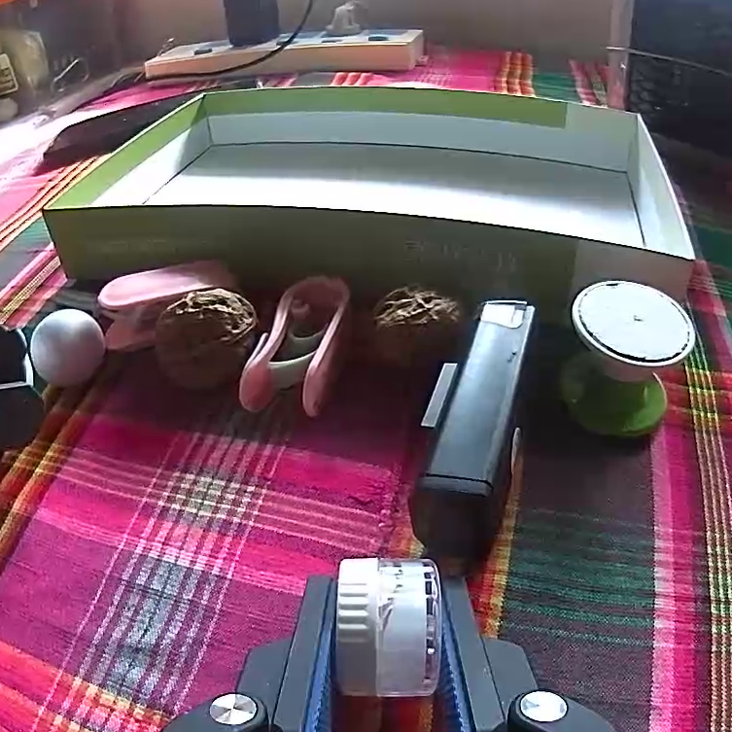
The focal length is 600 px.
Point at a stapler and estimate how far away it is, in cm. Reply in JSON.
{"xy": [476, 414], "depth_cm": 13.3}
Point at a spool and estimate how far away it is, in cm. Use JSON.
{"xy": [627, 356], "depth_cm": 13.8}
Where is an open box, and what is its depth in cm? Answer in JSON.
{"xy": [384, 220], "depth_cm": 17.3}
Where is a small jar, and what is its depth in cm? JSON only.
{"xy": [389, 625], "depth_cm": 9.8}
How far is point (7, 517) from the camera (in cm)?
14.9
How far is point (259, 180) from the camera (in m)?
0.274
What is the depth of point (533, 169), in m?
0.269
